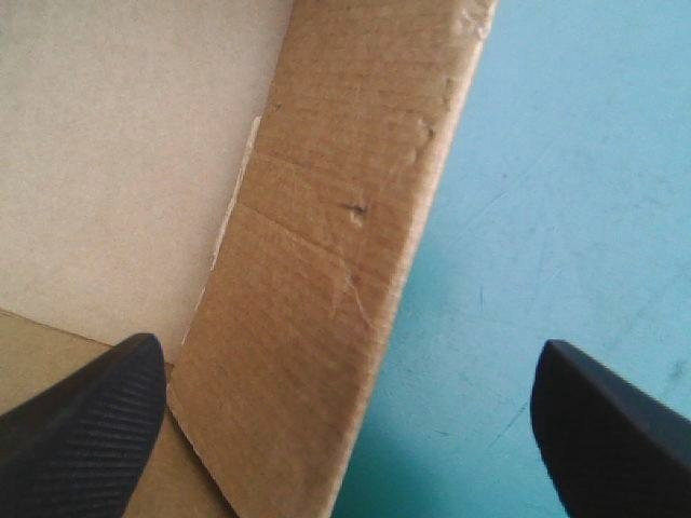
pixel column 435, row 131 observed depth	13.4 centimeters
pixel column 537, row 480 camera distance	24.2 centimeters
3D distance between pixel column 459, row 259 and pixel column 564, row 455	13.5 centimeters
pixel column 459, row 259 camera depth	23.8 centimeters
pixel column 564, row 455 observed depth	10.7 centimeters
